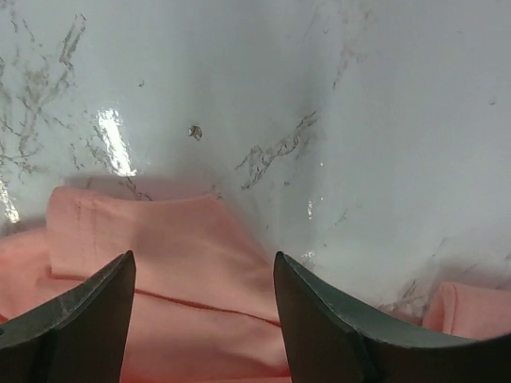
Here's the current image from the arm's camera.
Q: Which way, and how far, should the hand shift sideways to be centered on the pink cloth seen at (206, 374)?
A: right by 0.001 m
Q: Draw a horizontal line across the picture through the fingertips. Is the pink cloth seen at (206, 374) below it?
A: yes
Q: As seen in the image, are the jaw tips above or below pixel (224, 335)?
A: above
